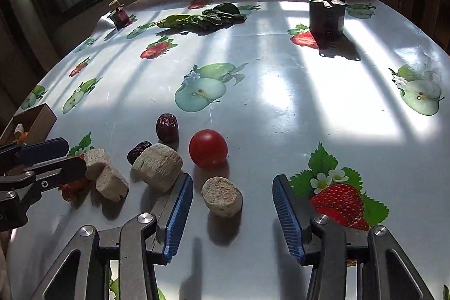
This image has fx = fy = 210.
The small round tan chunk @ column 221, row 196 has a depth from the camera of 12.4 centimeters.
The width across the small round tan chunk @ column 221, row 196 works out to 3.0 centimeters.
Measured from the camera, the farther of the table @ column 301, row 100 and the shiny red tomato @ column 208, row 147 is the table.
